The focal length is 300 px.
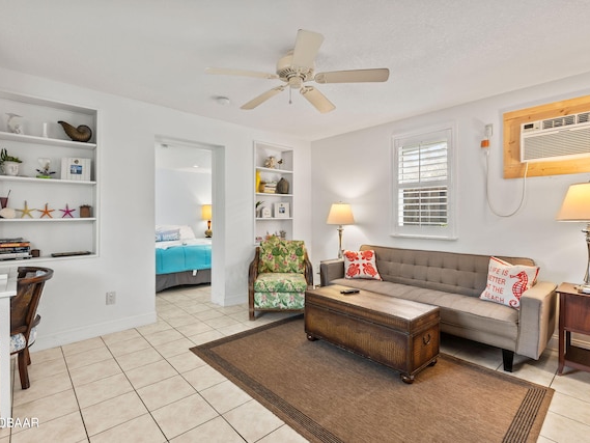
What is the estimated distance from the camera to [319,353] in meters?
2.74

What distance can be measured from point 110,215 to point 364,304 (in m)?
2.71

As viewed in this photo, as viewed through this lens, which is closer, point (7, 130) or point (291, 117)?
point (7, 130)

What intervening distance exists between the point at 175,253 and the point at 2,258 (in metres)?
2.26

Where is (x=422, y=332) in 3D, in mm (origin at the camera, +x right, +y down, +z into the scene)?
(966, 843, 2316)

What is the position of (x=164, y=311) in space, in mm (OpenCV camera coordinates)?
(-1688, 1163, 3839)

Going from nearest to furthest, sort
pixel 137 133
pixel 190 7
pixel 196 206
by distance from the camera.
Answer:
pixel 190 7, pixel 137 133, pixel 196 206

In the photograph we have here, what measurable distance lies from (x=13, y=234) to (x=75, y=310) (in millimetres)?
892

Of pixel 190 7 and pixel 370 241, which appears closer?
pixel 190 7

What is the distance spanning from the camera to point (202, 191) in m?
7.41

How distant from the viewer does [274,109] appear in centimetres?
356

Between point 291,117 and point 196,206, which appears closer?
point 291,117

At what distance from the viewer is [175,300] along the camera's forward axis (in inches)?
171

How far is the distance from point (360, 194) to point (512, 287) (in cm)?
223

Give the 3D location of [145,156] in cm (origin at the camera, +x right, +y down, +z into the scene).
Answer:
(-169, -74, 337)

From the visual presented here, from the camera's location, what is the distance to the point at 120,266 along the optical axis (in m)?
3.22

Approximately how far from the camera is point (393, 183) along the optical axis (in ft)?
13.3

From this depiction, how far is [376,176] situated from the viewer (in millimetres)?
4251

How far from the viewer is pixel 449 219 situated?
3.54 metres

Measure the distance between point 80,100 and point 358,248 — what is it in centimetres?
380

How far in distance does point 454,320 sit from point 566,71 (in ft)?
7.72

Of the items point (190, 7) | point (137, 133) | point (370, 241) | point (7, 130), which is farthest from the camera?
point (370, 241)

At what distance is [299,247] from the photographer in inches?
163
